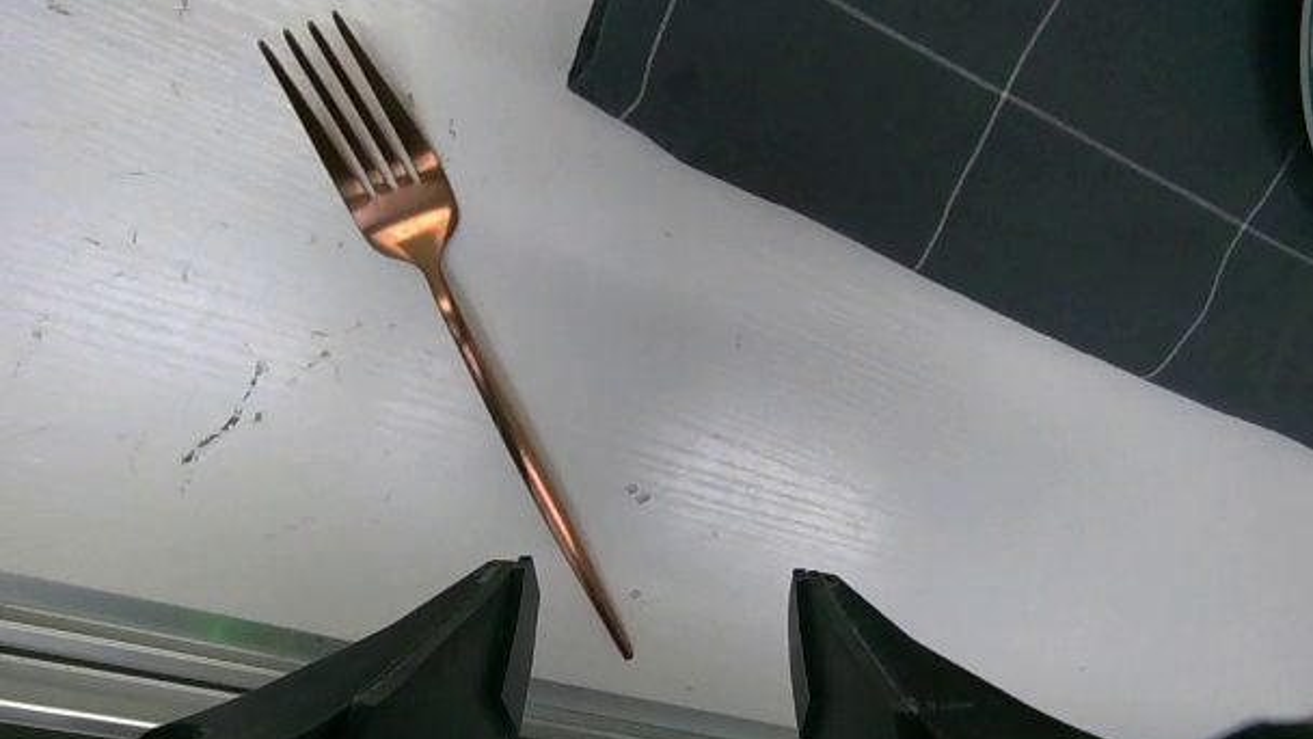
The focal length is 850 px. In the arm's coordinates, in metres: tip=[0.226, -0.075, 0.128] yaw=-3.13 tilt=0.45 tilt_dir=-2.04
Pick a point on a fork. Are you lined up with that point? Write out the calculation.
Fork: at (400, 199)
Where the gripper would land: (585, 359)
Gap right in the image ~ -0.045 m
Gap up in the image ~ 0.049 m
Image right, in the arm's axes = (cos(yaw), sin(yaw)) = (cos(-3.13), sin(-3.13)) = (-1.000, -0.012)
Image up, in the arm's axes = (-sin(yaw), cos(yaw)) = (0.012, -1.000)
Move = gap right * image right + gap up * image up = -0.045 * (-1.000, -0.012) + 0.049 * (0.012, -1.000) = (0.046, -0.048) m
Target = tip + move = (0.226, -0.075) + (0.046, -0.048) = (0.272, -0.123) m
Length of the move = sqrt(0.046**2 + (-0.048)**2) = 0.066 m
Lined up (within 0.02 m)? 0.066 >= 0.02, so no
